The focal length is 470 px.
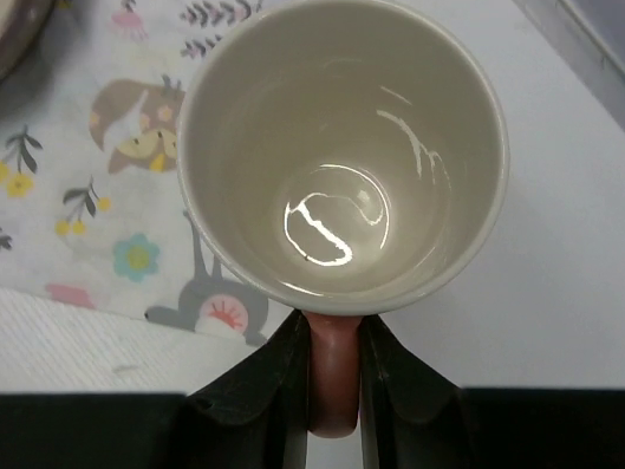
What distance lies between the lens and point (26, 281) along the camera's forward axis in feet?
0.850

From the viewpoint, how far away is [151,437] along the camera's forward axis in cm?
3.2

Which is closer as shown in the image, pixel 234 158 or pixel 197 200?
pixel 197 200

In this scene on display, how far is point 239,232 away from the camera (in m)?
0.129

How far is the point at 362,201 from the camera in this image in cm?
15.2

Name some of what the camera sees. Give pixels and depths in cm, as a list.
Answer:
- placemat [102,207]: 26.7 cm
- mug [340,148]: 14.9 cm

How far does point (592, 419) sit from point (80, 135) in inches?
11.53

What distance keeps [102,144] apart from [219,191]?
181 mm

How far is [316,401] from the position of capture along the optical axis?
11.6 cm

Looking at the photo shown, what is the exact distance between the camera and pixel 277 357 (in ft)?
0.321

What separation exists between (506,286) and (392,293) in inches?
7.72

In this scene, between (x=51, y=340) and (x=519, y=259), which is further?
(x=519, y=259)

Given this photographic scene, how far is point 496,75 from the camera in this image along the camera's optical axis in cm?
29.9

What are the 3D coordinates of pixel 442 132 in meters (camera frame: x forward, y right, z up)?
(0.128, 0.036, 0.028)

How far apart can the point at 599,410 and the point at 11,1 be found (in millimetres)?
346

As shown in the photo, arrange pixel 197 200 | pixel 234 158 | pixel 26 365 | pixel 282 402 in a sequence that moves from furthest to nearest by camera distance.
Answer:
1. pixel 26 365
2. pixel 234 158
3. pixel 197 200
4. pixel 282 402

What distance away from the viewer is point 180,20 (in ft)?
0.939

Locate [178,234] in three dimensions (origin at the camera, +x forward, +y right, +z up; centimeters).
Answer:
(26.8, -7.6, 0.0)
